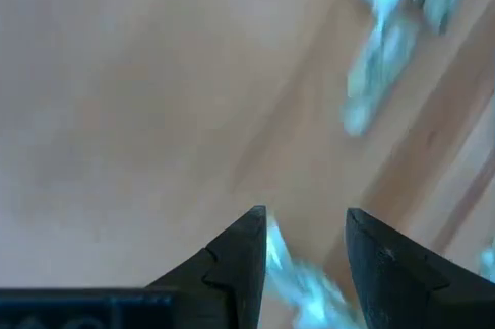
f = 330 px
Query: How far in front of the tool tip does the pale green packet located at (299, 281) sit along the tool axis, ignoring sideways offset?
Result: Looks like 40 mm.
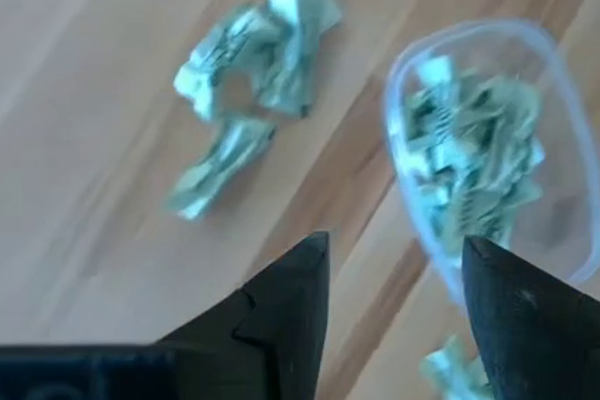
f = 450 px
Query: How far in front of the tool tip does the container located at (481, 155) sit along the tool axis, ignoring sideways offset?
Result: Looks like 126 mm.
